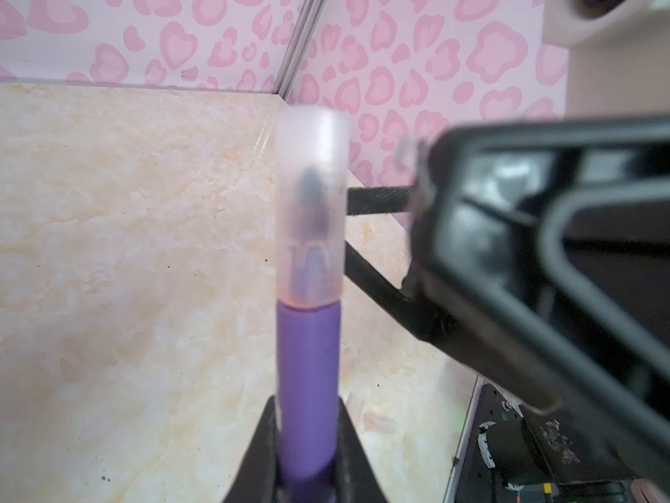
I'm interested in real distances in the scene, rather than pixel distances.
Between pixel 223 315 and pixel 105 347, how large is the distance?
111mm

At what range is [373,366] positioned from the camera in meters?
0.38

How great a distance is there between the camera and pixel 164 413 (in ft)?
0.75

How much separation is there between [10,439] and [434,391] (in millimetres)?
447

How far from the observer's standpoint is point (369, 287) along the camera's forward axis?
0.12 m

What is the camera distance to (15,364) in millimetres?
192

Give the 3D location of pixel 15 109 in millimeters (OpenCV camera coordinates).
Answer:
(-396, -165, 304)

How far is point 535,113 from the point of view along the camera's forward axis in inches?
21.00

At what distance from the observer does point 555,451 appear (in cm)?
31.3

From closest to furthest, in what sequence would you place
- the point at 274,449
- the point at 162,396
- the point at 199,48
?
the point at 274,449, the point at 162,396, the point at 199,48

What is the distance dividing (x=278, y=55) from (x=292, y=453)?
80.3cm

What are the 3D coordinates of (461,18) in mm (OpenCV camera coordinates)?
(223, -393, 537)

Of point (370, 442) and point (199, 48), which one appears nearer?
point (370, 442)

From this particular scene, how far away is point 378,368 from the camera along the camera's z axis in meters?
0.39

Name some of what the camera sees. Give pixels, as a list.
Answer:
- small clear plastic tube cap [310, 196]
- slim purple plastic marker pen [307, 370]

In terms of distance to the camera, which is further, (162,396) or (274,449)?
(162,396)

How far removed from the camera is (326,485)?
0.06m

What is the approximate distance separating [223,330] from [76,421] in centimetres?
13.5
